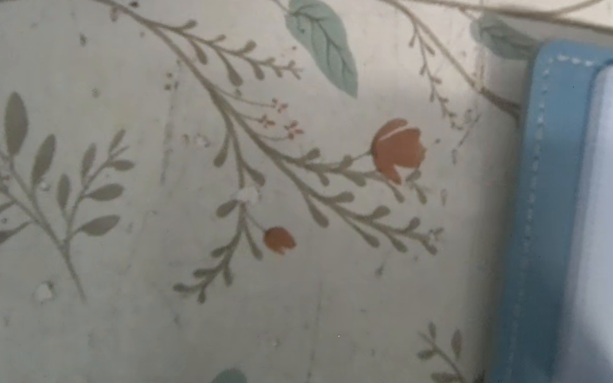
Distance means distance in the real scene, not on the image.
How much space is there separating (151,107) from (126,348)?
0.05m

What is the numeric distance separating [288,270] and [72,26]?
0.215ft

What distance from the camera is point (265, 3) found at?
106 millimetres

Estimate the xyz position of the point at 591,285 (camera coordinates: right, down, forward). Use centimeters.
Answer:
(5.6, 1.7, 9.1)

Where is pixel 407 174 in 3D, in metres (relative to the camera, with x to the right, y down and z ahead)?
(0.022, -0.003, 0.104)

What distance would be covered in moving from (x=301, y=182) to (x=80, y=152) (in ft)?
0.15

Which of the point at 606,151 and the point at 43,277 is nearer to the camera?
the point at 606,151

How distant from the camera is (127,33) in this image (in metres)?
0.11

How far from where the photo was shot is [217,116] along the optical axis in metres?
0.11

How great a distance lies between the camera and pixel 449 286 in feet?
0.34

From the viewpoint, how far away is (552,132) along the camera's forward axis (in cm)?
9.1

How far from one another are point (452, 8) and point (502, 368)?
71 mm

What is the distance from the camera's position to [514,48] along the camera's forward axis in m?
0.10

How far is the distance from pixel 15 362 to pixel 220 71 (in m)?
0.07

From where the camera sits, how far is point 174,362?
109mm

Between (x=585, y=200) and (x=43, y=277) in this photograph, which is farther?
(x=43, y=277)

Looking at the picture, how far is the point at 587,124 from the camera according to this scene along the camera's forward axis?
0.294 ft

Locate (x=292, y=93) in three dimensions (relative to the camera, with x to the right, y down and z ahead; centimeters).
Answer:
(-0.2, -2.0, 10.6)

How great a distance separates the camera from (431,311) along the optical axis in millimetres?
104
